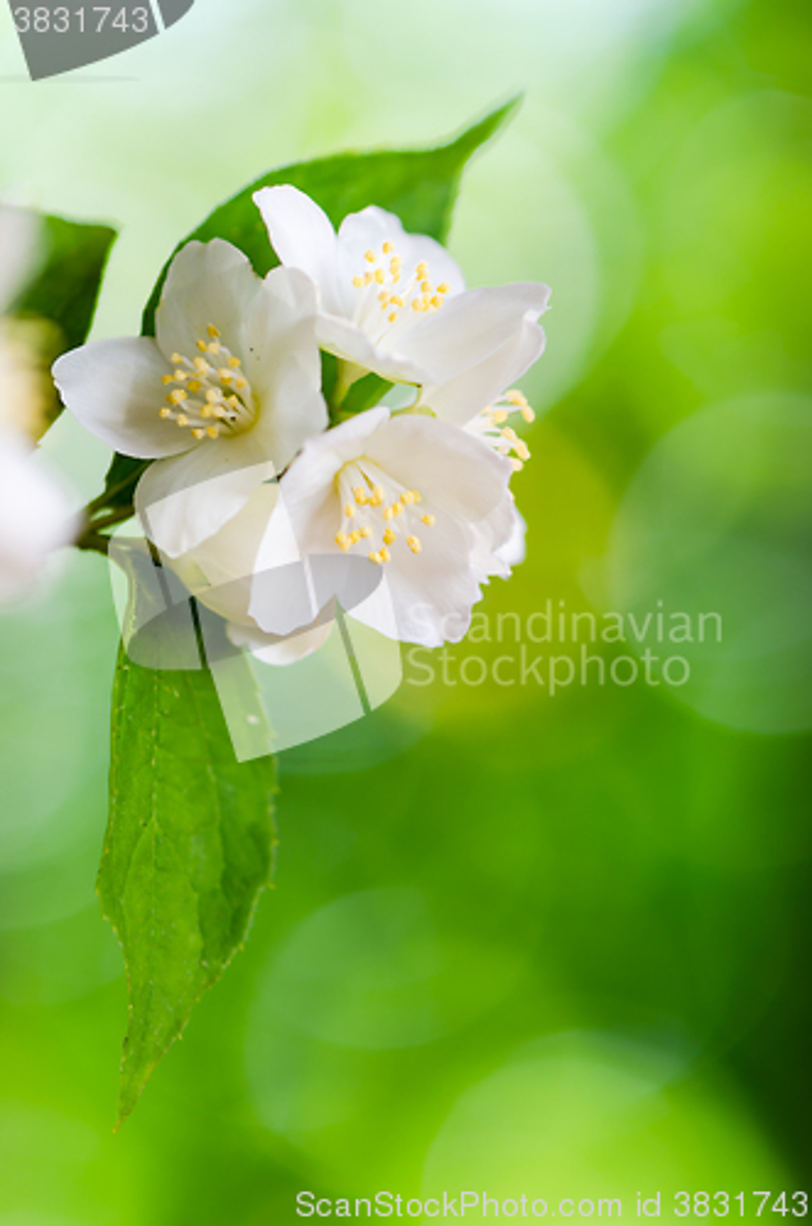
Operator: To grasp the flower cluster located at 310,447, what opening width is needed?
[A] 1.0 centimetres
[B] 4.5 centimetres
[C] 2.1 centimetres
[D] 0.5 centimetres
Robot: B
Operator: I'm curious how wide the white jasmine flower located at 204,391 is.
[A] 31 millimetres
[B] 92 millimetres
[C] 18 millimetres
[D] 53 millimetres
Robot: A
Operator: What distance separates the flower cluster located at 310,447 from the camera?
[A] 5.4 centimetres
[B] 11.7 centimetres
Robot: B
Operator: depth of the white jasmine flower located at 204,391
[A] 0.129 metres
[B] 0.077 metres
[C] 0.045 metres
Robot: A
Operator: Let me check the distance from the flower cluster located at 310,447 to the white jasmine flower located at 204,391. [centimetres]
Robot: 1.9 centimetres
